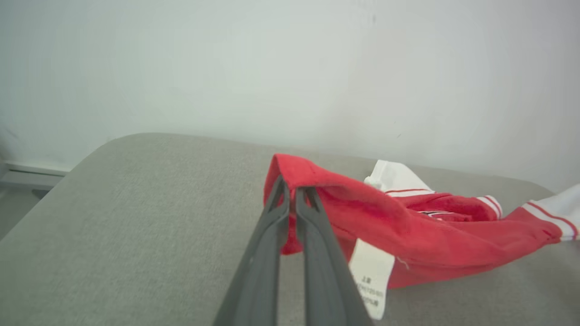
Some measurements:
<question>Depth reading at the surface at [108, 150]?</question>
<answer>35.3 centimetres</answer>
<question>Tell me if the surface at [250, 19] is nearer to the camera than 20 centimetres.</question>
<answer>no</answer>
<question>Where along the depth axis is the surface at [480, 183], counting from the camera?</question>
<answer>46.9 centimetres</answer>
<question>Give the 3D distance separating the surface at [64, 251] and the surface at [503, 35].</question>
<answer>82.0 centimetres</answer>
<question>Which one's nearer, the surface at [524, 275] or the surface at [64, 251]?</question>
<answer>the surface at [64, 251]</answer>
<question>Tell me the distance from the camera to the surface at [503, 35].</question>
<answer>45.5 centimetres</answer>
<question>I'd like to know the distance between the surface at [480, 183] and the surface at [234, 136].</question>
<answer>57.8 centimetres</answer>
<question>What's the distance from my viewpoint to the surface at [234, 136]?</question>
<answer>57.1 centimetres</answer>
